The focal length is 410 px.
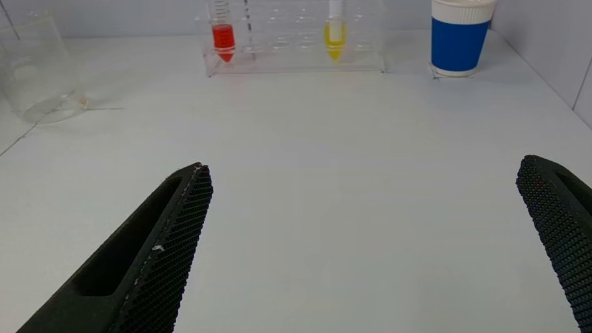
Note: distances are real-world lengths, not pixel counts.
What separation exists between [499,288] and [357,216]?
0.372 feet

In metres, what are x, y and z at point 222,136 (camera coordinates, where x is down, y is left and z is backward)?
(-0.030, 0.074, -0.428)

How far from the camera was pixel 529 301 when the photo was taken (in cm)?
23.5

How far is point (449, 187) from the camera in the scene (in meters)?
0.33

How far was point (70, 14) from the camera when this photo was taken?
0.71 metres

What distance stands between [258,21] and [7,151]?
409 millimetres

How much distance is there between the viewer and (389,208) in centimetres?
31.7

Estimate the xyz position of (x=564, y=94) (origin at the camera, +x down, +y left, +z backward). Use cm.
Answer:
(-8.2, -30.5, -43.9)

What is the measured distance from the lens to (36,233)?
328mm

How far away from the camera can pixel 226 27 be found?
545 millimetres

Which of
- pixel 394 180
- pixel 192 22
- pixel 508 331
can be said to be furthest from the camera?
pixel 192 22

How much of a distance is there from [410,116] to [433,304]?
24.2 cm

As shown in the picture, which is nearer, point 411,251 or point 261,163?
point 411,251

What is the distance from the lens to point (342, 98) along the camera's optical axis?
47.9 centimetres

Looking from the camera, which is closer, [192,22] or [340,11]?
[340,11]

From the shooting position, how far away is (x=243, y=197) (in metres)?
0.34

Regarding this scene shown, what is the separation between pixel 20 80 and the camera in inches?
17.67

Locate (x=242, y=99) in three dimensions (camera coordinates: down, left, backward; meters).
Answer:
(-0.078, 0.062, -0.494)

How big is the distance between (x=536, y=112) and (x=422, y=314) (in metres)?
0.30

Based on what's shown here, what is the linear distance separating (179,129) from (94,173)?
9.5 centimetres

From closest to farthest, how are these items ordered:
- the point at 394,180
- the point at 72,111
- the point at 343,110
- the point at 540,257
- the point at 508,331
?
1. the point at 508,331
2. the point at 540,257
3. the point at 394,180
4. the point at 343,110
5. the point at 72,111

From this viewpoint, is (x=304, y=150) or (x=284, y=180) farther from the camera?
(x=304, y=150)

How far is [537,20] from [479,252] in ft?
1.24
